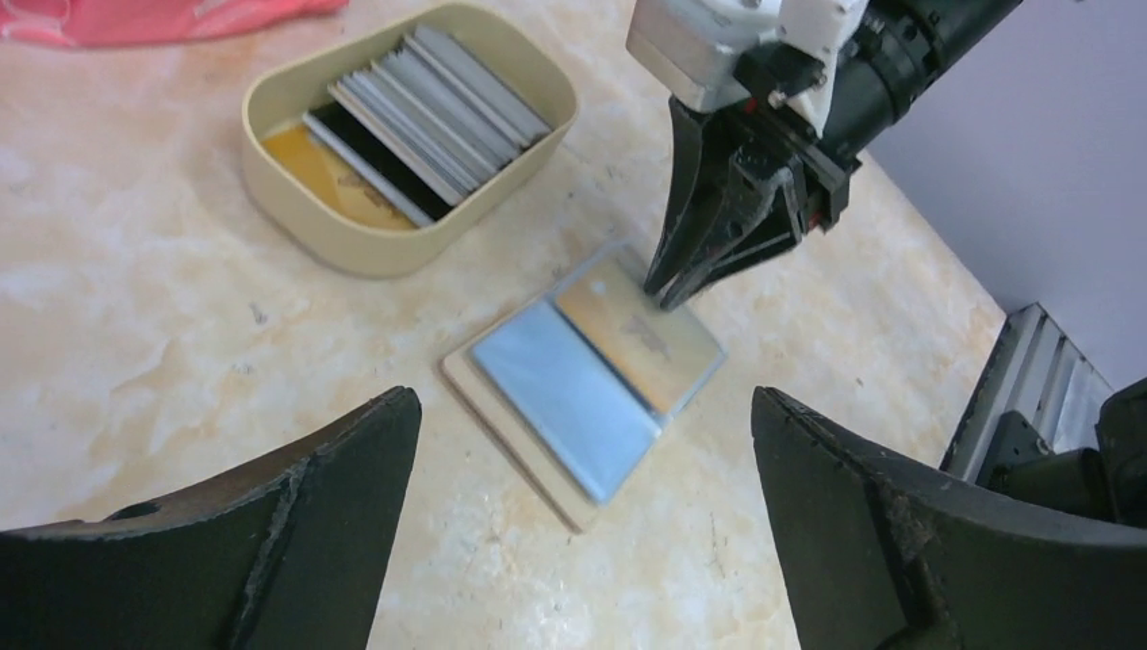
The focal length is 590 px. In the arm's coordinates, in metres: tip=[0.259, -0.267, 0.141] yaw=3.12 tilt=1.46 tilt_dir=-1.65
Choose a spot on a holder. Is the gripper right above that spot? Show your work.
Holder: pixel (582, 373)
Going straight down, the gripper lands at: (453, 522)
Gap right in the picture ≈ 0.054 m
Gap up in the picture ≈ 0.078 m
Picture right, in the arm's axes = (cos(yaw), sin(yaw)) = (cos(3.12), sin(3.12)) = (-1.000, 0.022)
Picture up, in the arm's axes = (-sin(yaw), cos(yaw)) = (-0.022, -1.000)
Move = gap right × picture right + gap up × picture up = 0.054 × (-1.000, 0.022) + 0.078 × (-0.022, -1.000) = (-0.056, -0.077) m
New position = tip + move = (0.259, -0.267) + (-0.056, -0.077) = (0.203, -0.344) m
Distance to move = √((-0.056)² + (-0.077)²) = 0.095 m
Lined up (within 0.02 m)? 0.095 ≥ 0.02, so no
